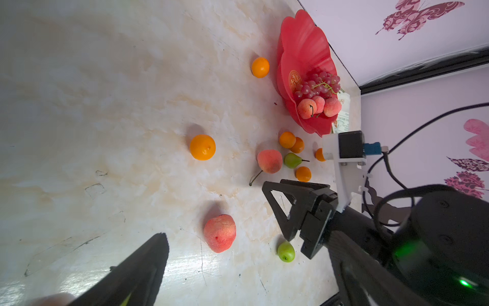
what is distance of the red flower-shaped fruit bowl at (303, 52) to the camera
Answer: about 16.6 in
I'm wondering whether the small orange ball at (202, 144) is less wide than 0.6 in. Write 1 for yes and 0 for no.
Answer: 0
Where along the depth axis is the small orange ball at (202, 144), counting from the camera?
Answer: about 8.3 in
